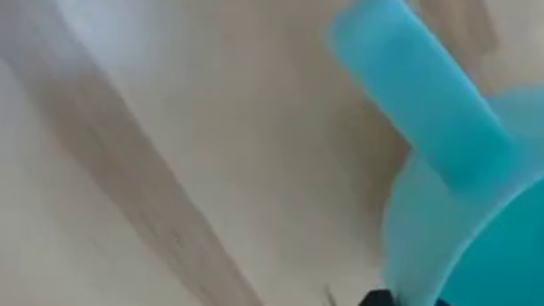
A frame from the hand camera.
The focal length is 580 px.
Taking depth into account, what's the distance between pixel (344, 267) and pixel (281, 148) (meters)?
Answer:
A string stretched from pixel (344, 267) to pixel (281, 148) would measure 0.044 meters.
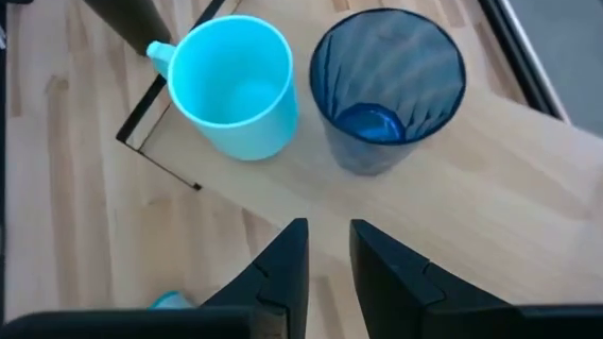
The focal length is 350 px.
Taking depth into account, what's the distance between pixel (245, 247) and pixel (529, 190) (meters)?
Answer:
A string stretched from pixel (245, 247) to pixel (529, 190) would measure 0.311 meters.
